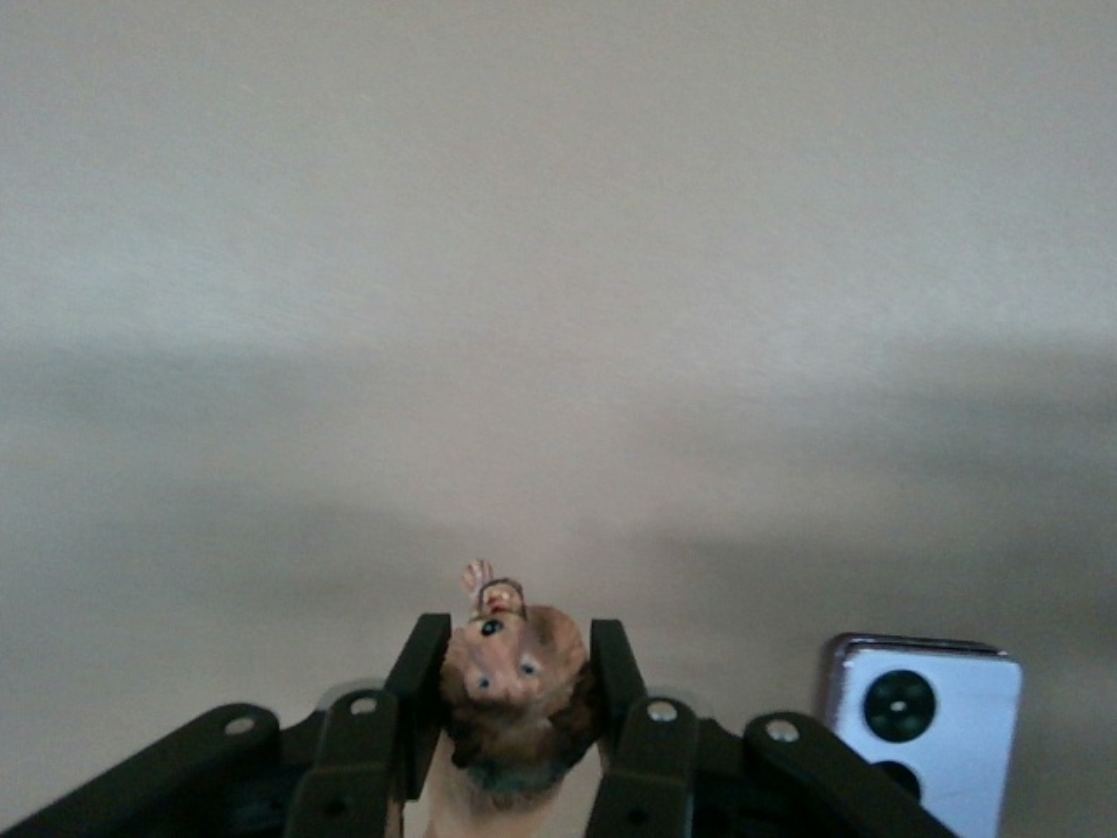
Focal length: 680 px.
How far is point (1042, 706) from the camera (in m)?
0.29
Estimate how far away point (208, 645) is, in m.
0.28
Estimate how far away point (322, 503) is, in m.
0.28
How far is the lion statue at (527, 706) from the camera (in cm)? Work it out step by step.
Actual size: about 2.9 cm
Edges: (443, 697), (595, 714)
Size in the image = sqrt((595 - 443)^2 + (714 - 697)^2) = 153 px
Distance = focal length * actual size / size in the image = 680 * 2.9 / 153 = 12.9 cm
